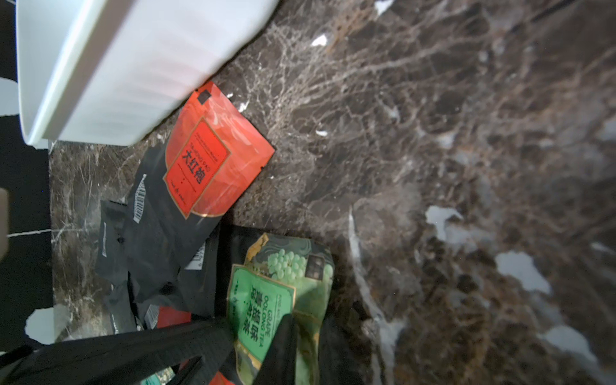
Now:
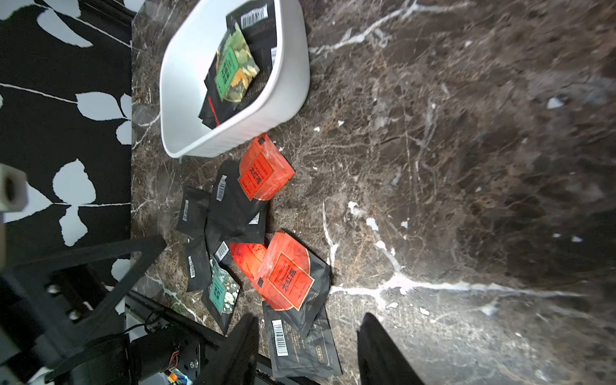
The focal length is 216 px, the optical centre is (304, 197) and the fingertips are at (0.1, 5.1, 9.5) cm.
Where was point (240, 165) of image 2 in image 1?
[167, 149]
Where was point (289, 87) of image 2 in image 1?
out of view
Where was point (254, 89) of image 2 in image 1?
out of view
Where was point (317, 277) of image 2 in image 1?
out of view
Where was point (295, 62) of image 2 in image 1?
out of view
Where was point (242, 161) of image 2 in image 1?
[170, 143]
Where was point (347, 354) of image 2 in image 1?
out of view
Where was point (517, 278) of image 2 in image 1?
out of view
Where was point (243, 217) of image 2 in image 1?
[174, 255]
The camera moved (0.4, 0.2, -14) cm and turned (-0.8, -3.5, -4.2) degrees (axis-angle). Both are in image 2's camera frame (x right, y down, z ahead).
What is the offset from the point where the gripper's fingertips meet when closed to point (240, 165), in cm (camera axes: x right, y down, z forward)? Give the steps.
In image 1: (167, 149)
Lens distortion: small
Corrected for the turn = (167, 149) rotated by (0.8, 3.5, 4.2) degrees = (188, 138)
Shift in x = 188 - 240 = -52 px
Pixels from centre = 188 - 304 = -116 px
Depth = (focal length · move right - pixels from centre · move ahead) / shift = (216 · 0.4 - (-116) · (-14)) / (-52) = (86.4 - 1624) / (-52) = -1537.6 / (-52) = 29.6 cm
Right of the camera ≈ -8.8 cm
Down from the camera ≈ -4.1 cm
Offset = (right, down, depth) - fingertips = (-8.8, -4.1, 29.6) - (0.1, 5.1, 9.5) = (-8.9, -9.2, 20.1) cm
Between the fingers? no
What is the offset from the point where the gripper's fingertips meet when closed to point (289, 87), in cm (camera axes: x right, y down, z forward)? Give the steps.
In image 1: out of view, so can't triangulate
Estimated depth ≈ 20.9 cm
Right of the camera ≈ -1.5 cm
Down from the camera ≈ -9.9 cm
Offset = (right, down, depth) - fingertips = (-1.5, -9.9, 20.9) - (0.1, 5.1, 9.5) = (-1.6, -15.0, 11.4) cm
Between the fingers? no
